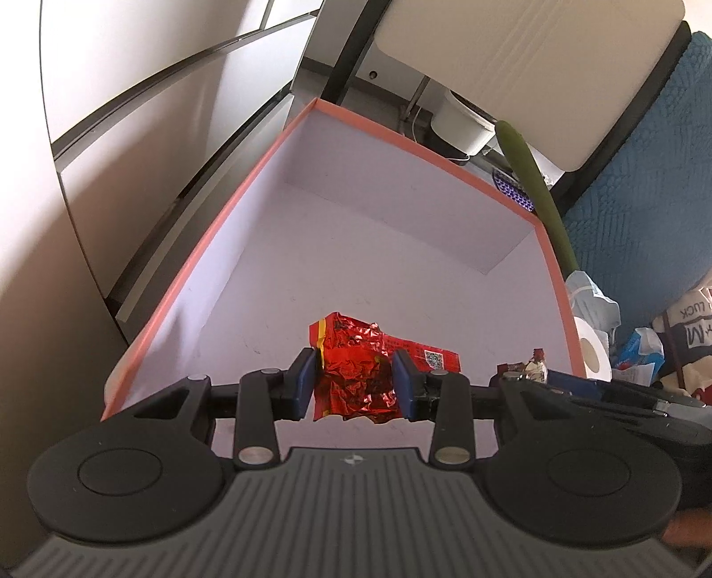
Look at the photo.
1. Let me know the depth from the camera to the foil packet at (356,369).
About 14.4 cm from the camera.
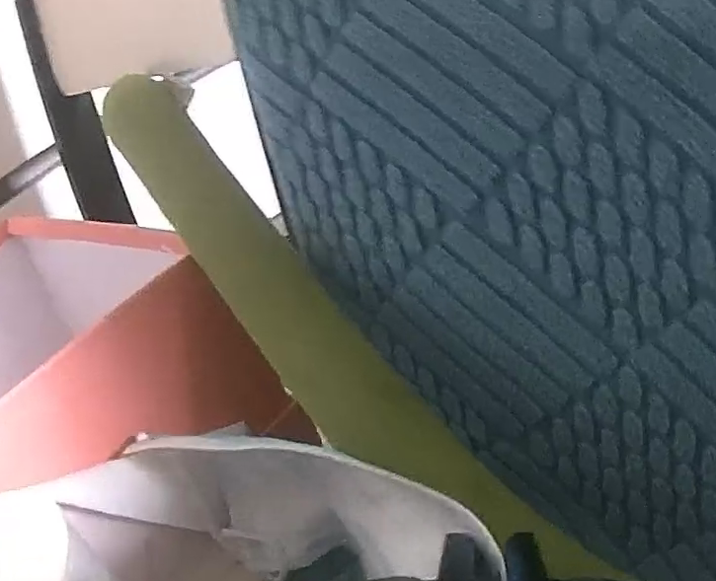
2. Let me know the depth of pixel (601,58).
About 16.7 cm from the camera.
